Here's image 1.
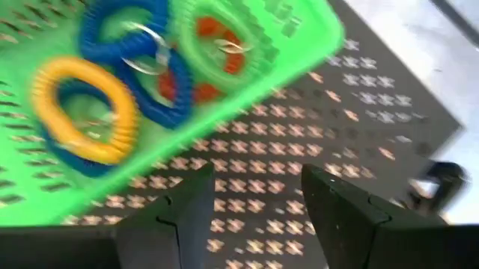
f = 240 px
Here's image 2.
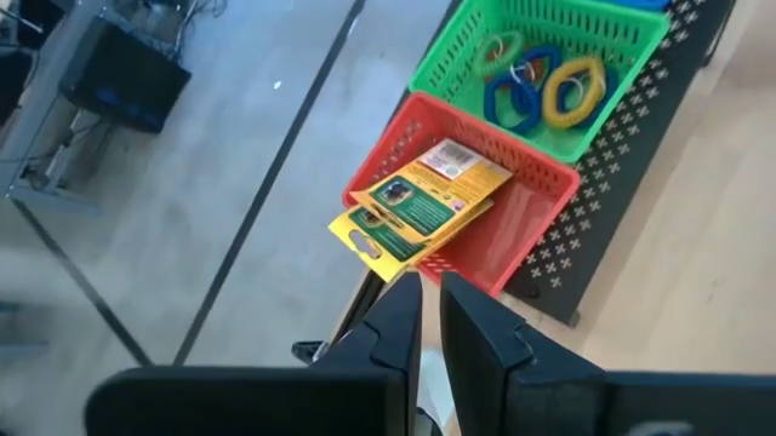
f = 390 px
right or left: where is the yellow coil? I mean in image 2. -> right
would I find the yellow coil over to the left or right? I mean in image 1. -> left
